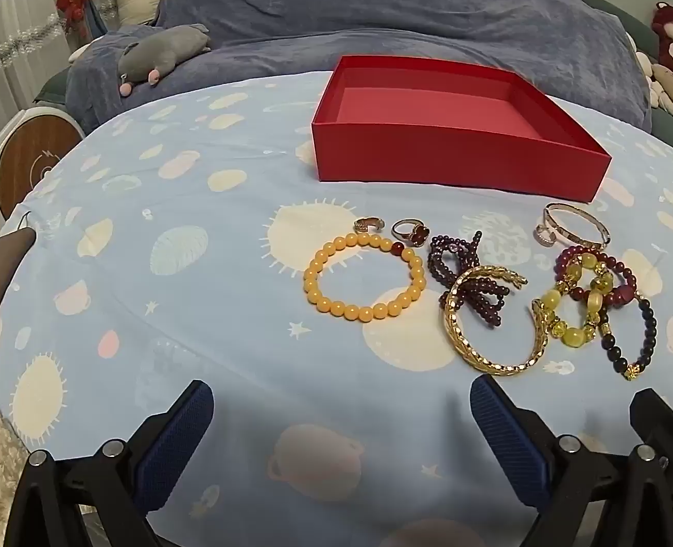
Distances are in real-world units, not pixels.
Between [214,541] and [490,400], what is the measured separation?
12.3 cm

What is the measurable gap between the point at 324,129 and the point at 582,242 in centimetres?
19.5

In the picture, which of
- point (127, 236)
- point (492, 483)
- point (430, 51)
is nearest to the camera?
point (492, 483)

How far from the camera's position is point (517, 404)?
12.1cm

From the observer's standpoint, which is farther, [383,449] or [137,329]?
[137,329]

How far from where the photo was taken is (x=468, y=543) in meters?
0.083

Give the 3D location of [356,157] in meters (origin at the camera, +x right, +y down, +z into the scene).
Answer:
(0.014, -0.082, 0.213)

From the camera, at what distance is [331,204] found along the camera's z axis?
21.6 cm

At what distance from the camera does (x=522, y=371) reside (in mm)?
131

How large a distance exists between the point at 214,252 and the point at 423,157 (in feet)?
0.509

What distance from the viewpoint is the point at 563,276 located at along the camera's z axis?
15.9 centimetres

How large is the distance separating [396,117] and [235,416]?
316 mm

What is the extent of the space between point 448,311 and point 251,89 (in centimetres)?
45.5

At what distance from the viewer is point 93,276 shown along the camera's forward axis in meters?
0.192

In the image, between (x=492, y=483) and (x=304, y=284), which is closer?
(x=492, y=483)

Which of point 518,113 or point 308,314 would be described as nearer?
point 308,314

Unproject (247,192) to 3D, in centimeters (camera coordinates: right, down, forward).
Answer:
(-6.9, -6.3, 23.4)

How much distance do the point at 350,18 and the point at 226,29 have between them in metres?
0.573

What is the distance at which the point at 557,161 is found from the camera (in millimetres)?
186

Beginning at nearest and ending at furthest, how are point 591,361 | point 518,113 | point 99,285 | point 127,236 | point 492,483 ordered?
1. point 492,483
2. point 591,361
3. point 99,285
4. point 127,236
5. point 518,113

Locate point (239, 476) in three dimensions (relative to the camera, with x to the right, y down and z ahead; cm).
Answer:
(-4.2, 8.5, 10.9)

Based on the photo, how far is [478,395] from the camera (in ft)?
0.339

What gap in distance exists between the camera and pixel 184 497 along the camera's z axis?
0.101 meters
